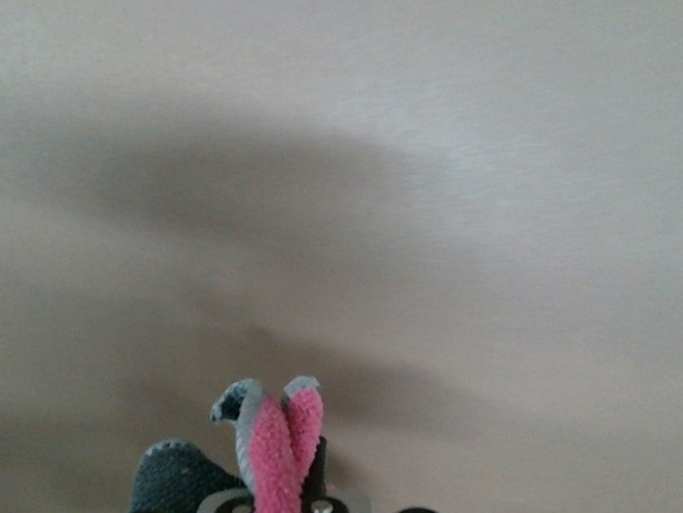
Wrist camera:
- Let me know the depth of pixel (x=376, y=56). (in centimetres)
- 18.5 centimeters
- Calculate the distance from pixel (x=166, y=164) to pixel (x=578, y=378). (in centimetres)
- 17.2 centimeters
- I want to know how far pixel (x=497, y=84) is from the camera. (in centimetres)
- 18.8 centimeters
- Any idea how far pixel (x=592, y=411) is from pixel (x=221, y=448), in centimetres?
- 14.4 centimeters
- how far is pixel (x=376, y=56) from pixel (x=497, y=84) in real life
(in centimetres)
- 4.3 centimeters
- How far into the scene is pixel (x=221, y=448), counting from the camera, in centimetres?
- 20.6 centimeters
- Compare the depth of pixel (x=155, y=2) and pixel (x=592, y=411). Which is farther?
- pixel (x=592, y=411)
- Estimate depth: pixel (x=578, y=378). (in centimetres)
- 20.6 centimeters
